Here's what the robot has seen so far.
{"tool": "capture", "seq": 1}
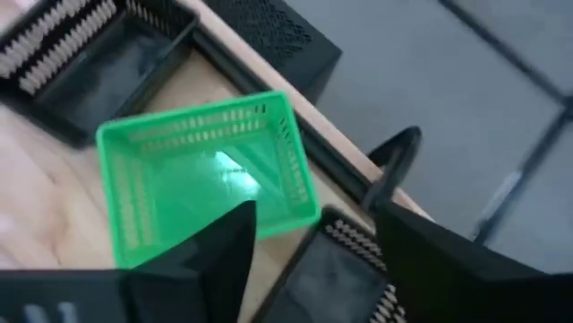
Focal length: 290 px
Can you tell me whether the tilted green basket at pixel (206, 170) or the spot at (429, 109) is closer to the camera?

the tilted green basket at pixel (206, 170)

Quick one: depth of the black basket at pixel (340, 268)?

27.3 centimeters

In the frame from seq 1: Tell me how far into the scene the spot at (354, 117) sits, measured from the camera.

112.9 centimeters

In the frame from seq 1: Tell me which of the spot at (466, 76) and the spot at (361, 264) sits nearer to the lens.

the spot at (361, 264)

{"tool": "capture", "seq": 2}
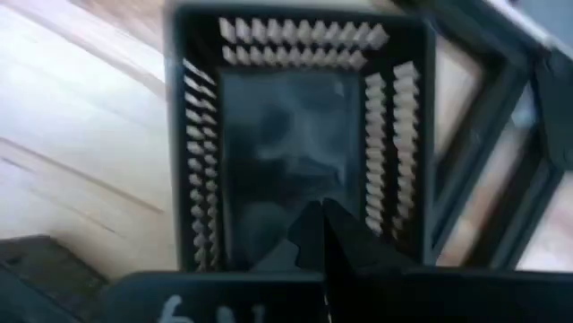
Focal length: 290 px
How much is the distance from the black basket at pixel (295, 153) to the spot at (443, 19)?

12.4 centimeters

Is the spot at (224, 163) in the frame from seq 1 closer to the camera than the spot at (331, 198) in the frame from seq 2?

no

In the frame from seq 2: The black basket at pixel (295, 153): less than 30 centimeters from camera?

yes

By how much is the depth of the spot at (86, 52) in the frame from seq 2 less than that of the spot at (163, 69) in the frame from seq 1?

11.7 centimeters

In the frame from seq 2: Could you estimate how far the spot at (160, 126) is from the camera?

16.1 centimeters

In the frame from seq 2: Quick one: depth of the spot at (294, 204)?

17.4 centimeters

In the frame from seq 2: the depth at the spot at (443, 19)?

17.8 centimeters

